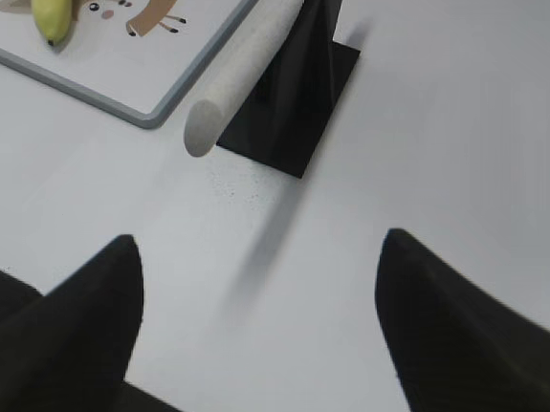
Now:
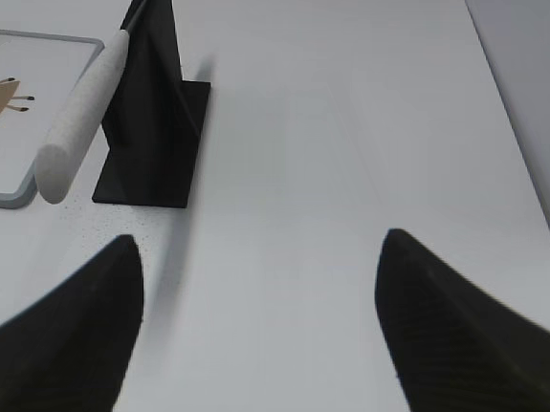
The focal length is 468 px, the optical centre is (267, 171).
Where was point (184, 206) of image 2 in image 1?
[300, 175]
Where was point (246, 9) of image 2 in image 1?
out of view
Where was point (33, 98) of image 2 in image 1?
[184, 22]
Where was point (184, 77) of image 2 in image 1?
[334, 38]
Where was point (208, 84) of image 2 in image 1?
[357, 52]
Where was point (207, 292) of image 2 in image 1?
[300, 271]
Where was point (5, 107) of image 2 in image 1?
[157, 23]
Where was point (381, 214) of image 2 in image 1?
[505, 251]
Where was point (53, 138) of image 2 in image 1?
[212, 93]
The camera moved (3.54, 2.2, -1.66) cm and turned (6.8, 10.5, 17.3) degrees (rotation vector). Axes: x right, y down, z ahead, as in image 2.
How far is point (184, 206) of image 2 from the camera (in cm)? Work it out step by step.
Match in image 1: (300, 175)
Lens distortion: small
Corrected for the turn = (300, 175) rotated by (-6.8, -10.5, -17.3) degrees = (223, 233)
Shift in x = 223 − 184 = 39 px
Pixels from centre = 223 − 267 = -44 px
Depth = (focal length × move right − pixels from centre × move ahead) / shift = (468 × 3.54 − (-44) × (-1.66)) / 39 = (1656.72 − 73.04) / 39 = 1583.68 / 39 = 40.6 cm
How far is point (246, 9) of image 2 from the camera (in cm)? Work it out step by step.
Match in image 1: out of view, so can't triangulate
Depth by eye ≈ 59.0 cm
